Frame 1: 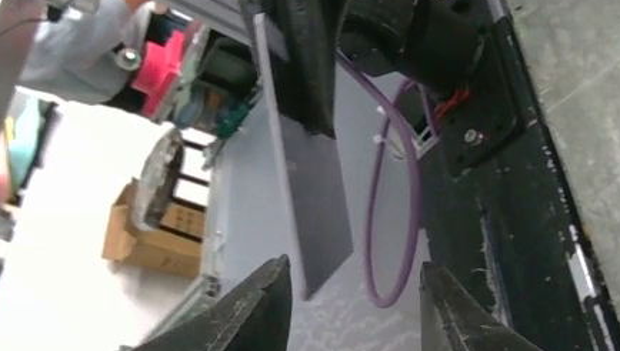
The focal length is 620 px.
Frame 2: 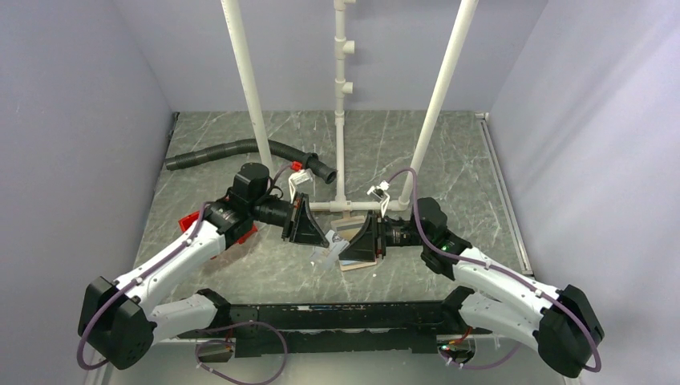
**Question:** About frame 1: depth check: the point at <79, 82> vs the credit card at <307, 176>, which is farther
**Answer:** the point at <79, 82>

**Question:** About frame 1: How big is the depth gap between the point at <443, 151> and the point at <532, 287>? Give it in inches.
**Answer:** 4.8 inches

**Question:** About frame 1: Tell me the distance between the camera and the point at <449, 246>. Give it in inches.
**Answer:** 17.4 inches

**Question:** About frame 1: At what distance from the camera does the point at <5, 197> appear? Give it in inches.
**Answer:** 113.2 inches

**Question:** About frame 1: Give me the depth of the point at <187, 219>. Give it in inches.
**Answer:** 81.5 inches

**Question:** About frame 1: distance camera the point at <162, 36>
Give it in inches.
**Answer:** 59.6 inches

